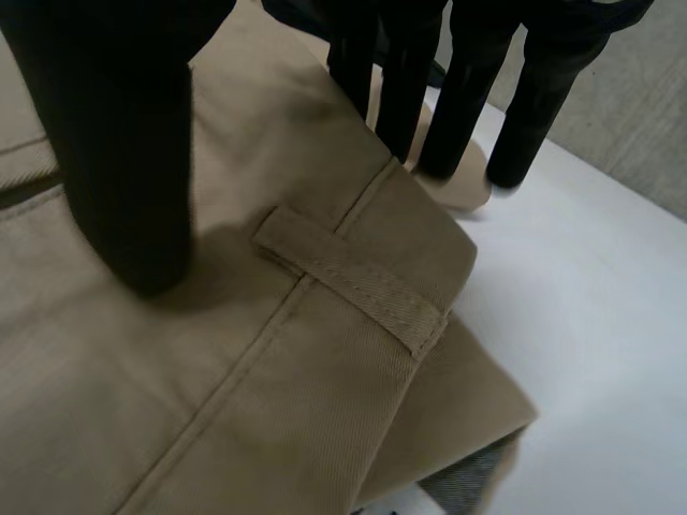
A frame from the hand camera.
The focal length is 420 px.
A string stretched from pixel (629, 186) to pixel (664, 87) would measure 10.6 cm.
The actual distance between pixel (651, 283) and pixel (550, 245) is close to 7.3 cm.
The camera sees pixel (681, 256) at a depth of 34.0 cm.
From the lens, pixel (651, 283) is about 27.2 cm away.
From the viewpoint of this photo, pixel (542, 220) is 29.7 cm away.
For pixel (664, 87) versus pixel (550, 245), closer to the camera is pixel (550, 245).
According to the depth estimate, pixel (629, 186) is 48.2 cm from the camera.
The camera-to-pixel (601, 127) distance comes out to 49.6 cm.
